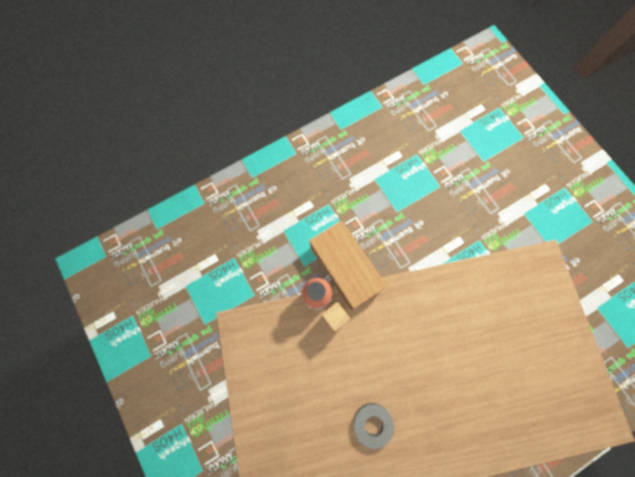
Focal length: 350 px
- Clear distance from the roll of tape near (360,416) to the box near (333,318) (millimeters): 134
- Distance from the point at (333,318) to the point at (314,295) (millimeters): 56
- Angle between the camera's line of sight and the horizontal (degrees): 76
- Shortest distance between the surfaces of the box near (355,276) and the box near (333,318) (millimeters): 17
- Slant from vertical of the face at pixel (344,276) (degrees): 89
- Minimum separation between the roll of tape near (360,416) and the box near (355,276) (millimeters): 161
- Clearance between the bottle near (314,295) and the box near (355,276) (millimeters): 14
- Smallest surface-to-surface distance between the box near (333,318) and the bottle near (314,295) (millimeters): 8
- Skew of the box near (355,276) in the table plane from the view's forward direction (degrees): 30
